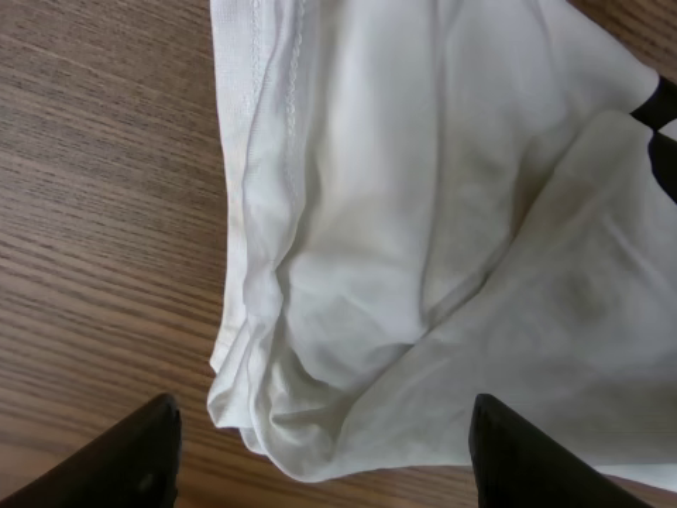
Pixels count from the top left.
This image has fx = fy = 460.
Input: For this image, determine the depth of pixel <69, 51>. Answer in cm.
Output: ~12.7cm
Input: Compare the depth of pixel <409, 75> and pixel <147, 289>. Which is farther?
Output: pixel <147, 289>
Input: Give the depth of pixel <425, 91> relative to the camera. Answer in cm.
Output: ~13.0cm
Input: How far back from the lens is pixel <113, 185> (cm)?
Output: ~14.9cm
